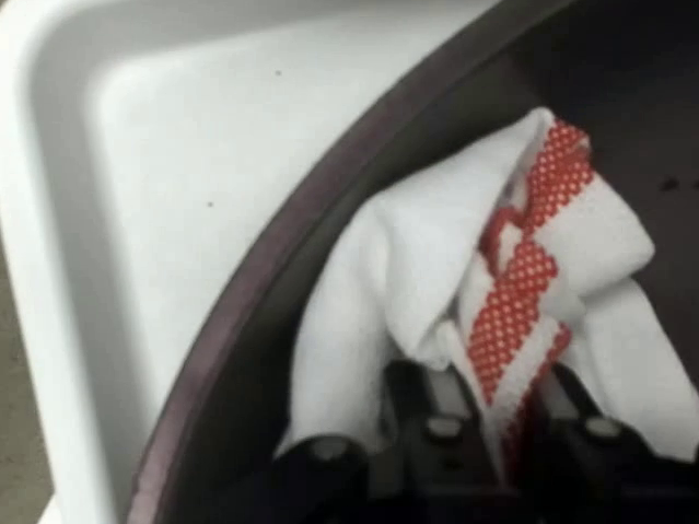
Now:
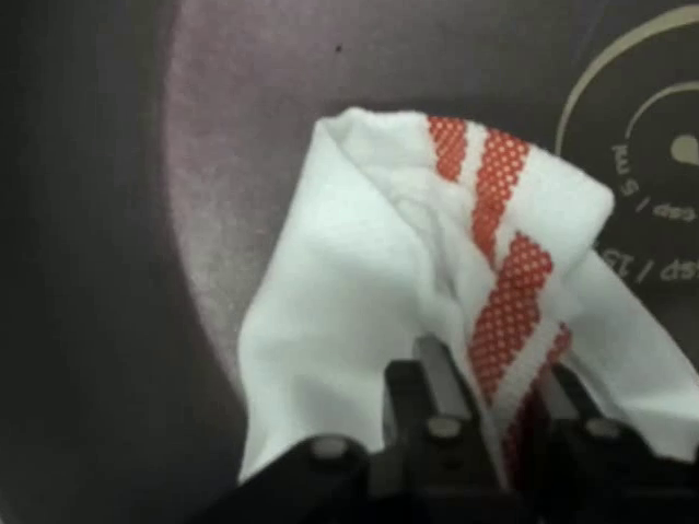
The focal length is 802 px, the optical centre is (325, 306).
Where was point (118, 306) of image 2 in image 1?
out of view
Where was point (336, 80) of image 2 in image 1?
out of view
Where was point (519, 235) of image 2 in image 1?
moved
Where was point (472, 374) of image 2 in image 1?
moved
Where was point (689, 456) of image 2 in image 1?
on the gripper
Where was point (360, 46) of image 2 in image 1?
out of view
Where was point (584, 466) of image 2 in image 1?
on the gripper
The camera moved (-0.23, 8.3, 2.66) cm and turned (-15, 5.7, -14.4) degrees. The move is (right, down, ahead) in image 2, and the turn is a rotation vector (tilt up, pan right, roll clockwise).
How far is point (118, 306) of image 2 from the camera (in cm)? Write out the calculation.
In image 1: out of view, so can't triangulate
Estimated depth: about 18.3 cm
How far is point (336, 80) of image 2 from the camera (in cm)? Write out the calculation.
In image 1: out of view, so can't triangulate
Estimated depth: about 17.9 cm
